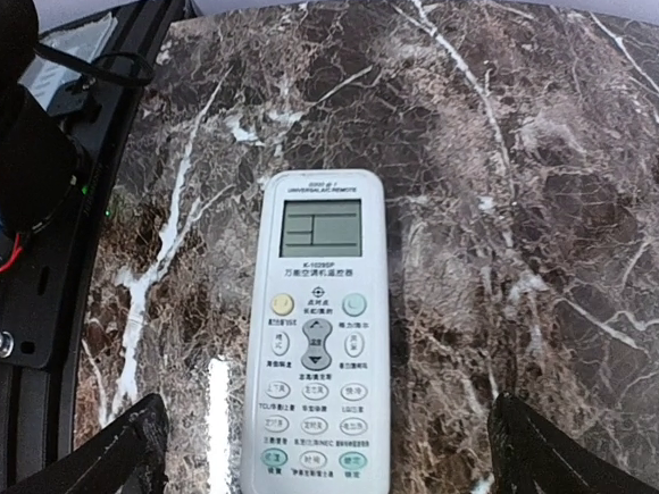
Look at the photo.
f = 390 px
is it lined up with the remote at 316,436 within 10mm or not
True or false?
false
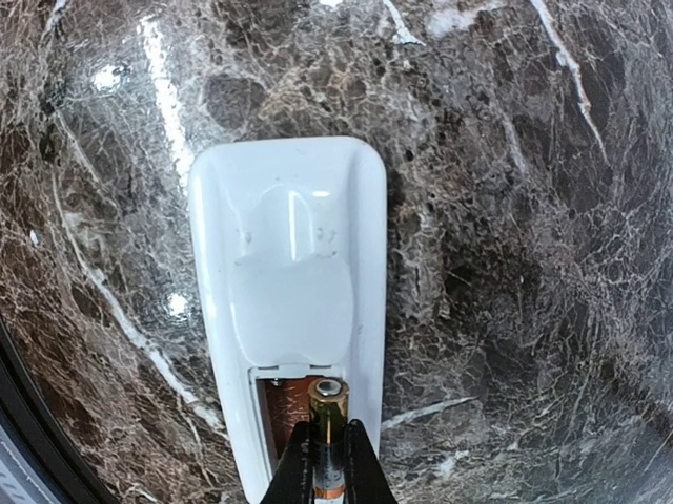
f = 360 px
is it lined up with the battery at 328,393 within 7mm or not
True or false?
false
